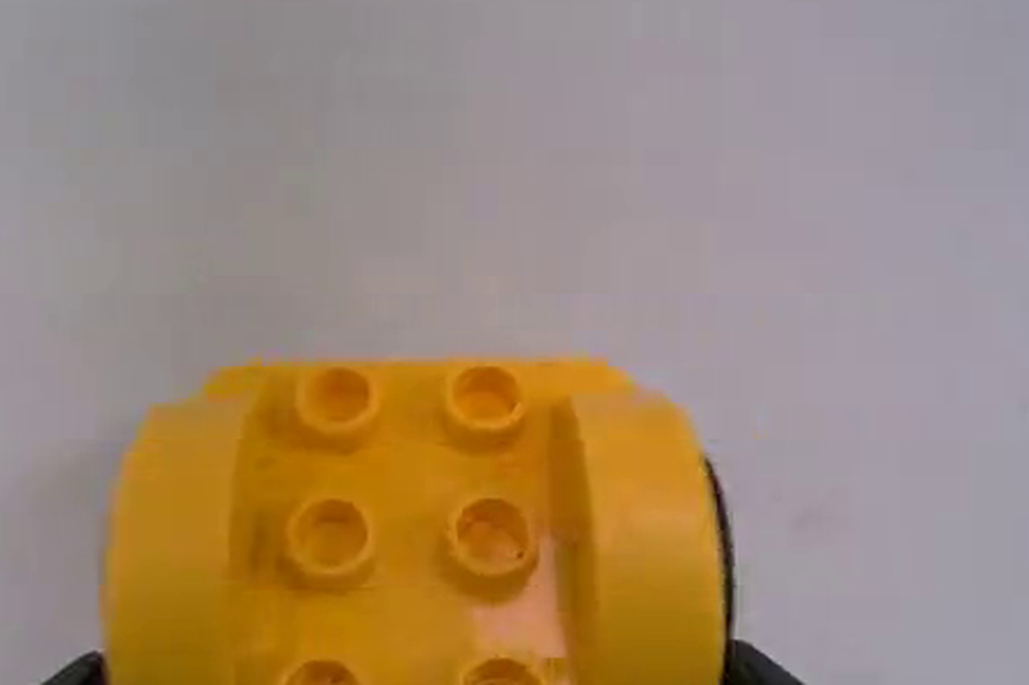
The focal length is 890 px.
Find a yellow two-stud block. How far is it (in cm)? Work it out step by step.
Location: (413, 595)
Edge pixels: (108, 636), (722, 636)
Span in the image = 722 − 108 = 614 px
Real span ≈ 5.5 cm
Depth = focal length × real span / span in the image = 890 × 5.5 / 614 = 8.0 cm
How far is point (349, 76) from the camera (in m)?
0.17
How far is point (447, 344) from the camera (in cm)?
13.2
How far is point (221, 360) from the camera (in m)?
0.13
